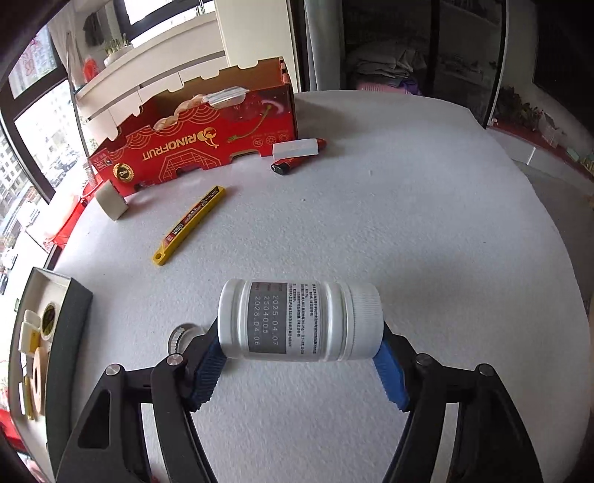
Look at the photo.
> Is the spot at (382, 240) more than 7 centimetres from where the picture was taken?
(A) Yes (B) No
(A) Yes
